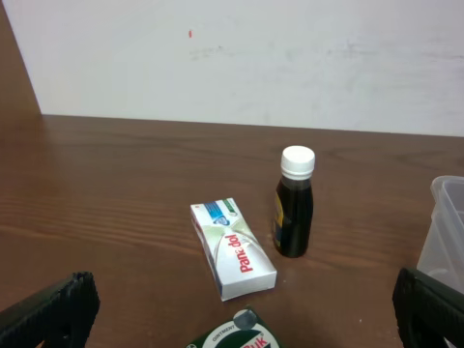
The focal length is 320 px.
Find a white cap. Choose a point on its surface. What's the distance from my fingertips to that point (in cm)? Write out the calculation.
Where the fingertips would meet: pixel (235, 286), depth ~ 9.5 cm
White cap: pixel (299, 156), depth ~ 27.6 cm
Ahead = object depth - fingertip depth = 27.6 - 9.5 = 18.1 cm
Right of the fingertips ~ 5.4 cm
Down from the fingertips ~ -5.0 cm
Straight-line distance = sqrt(ahead**2 + right**2 + down**2) = sqrt(18.1**2 + 5.4**2 + (-5.0)**2) = 19.5 cm
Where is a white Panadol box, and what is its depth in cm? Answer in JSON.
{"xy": [241, 266], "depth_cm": 27.6}
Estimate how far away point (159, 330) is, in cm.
25.6
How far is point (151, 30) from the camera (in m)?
0.526
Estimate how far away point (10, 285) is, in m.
0.293
